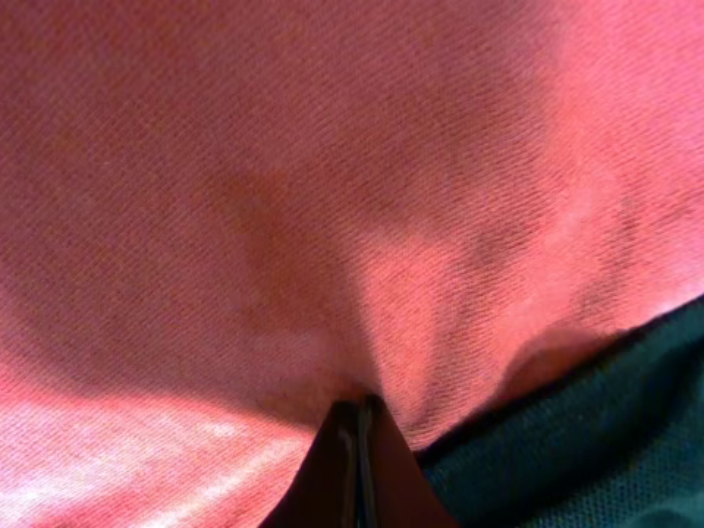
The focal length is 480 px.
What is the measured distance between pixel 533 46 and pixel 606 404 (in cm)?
6.9

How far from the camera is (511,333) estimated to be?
0.288ft

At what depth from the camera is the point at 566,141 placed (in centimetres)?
7.3

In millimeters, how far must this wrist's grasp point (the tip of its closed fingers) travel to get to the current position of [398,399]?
13

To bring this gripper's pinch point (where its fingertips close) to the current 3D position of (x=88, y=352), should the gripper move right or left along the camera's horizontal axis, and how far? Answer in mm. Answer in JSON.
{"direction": "left", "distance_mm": 45}

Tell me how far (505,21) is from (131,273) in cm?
6.6

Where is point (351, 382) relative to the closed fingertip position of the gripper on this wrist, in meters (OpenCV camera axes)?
(0.000, -0.012, -0.005)

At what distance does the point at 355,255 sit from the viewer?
7.8cm

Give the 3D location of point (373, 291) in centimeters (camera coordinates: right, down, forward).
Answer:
(0.4, 0.5, 8.1)

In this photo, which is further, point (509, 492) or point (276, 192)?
point (509, 492)

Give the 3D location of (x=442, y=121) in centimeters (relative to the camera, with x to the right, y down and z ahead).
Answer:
(1.3, -2.1, 7.0)

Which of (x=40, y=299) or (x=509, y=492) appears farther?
(x=509, y=492)

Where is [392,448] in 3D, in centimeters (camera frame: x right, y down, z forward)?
(0.6, 2.8, 7.1)

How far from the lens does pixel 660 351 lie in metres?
0.092

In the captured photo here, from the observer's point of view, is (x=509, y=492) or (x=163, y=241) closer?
(x=163, y=241)

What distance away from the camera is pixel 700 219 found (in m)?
0.080

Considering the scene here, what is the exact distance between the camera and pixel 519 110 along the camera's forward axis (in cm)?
7.0

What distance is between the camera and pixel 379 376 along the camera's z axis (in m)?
0.089

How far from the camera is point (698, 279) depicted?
8.6cm

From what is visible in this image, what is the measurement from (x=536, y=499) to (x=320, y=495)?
61 millimetres

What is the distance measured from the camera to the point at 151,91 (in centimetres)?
6.3

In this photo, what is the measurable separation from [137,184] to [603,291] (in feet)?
0.264

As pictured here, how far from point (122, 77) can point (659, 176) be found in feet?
0.272

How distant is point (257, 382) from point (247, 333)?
0.035 ft
